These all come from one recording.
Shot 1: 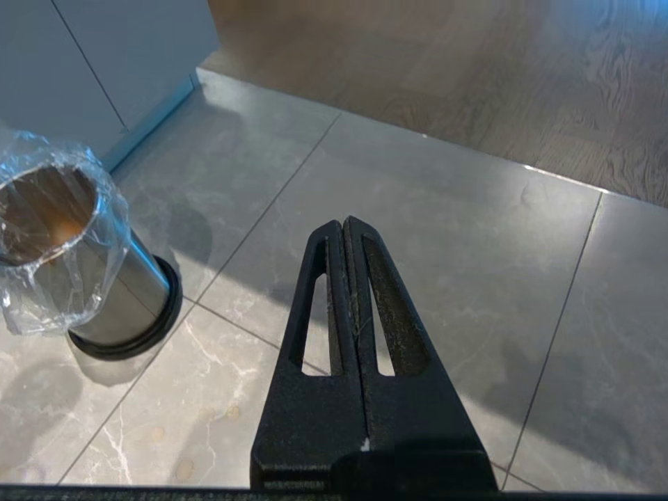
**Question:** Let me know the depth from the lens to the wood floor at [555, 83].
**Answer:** 1074 mm

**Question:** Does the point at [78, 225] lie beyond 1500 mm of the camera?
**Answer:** no

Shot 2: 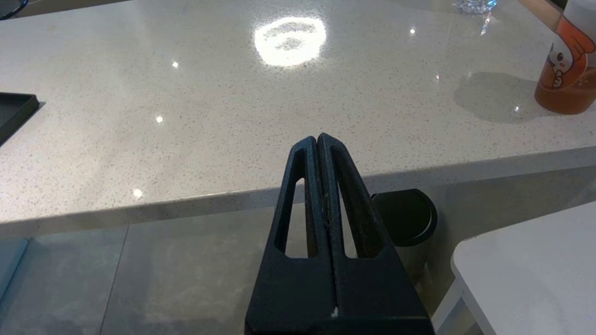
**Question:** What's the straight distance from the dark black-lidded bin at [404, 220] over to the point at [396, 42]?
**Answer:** 519 mm

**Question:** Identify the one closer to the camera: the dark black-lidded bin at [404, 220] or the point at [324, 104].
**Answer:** the point at [324, 104]

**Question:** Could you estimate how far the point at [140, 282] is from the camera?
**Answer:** 1182 mm

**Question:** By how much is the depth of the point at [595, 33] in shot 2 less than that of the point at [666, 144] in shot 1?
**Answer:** 593 mm

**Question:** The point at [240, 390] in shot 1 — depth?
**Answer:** 730 mm

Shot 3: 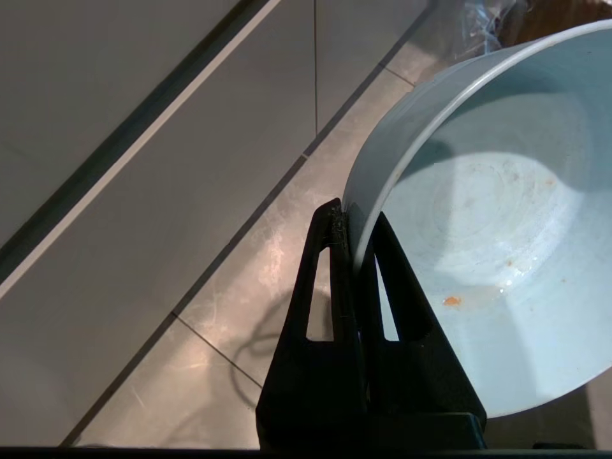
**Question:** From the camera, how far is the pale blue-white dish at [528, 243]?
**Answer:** 202 mm

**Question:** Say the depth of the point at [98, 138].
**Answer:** 266 mm

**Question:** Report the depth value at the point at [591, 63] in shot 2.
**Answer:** 385 mm

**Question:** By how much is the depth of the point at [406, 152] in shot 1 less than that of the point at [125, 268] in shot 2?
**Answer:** 240 mm

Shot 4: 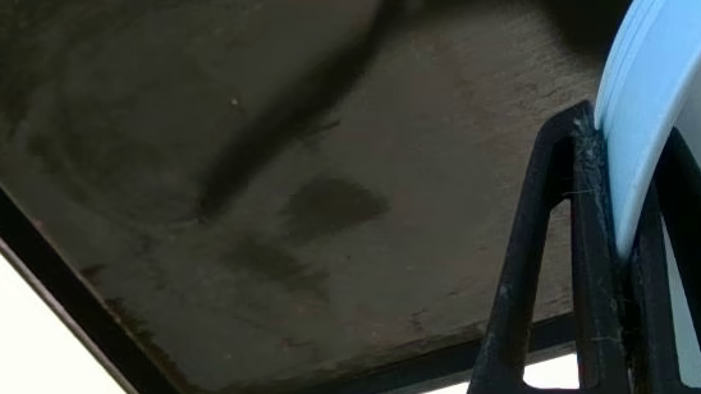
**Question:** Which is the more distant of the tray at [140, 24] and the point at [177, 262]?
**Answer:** the point at [177, 262]

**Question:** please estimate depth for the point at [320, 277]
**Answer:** 288 mm

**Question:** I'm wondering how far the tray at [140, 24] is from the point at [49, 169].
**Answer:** 70 mm

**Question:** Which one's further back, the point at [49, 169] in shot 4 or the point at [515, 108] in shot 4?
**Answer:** the point at [49, 169] in shot 4

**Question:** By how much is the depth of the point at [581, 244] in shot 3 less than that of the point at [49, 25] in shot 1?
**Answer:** 522 mm

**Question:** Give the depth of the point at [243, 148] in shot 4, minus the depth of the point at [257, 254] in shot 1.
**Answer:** -597 mm

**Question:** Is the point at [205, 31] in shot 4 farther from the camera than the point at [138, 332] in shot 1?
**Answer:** no

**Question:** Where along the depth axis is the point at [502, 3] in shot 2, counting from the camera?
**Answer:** 596 mm

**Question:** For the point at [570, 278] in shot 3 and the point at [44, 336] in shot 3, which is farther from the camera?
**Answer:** the point at [44, 336] in shot 3

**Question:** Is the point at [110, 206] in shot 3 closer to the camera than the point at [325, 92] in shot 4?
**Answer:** no

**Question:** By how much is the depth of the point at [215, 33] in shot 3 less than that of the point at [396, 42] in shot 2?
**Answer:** 236 mm

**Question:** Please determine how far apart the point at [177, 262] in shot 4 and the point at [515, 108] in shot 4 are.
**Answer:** 137 mm

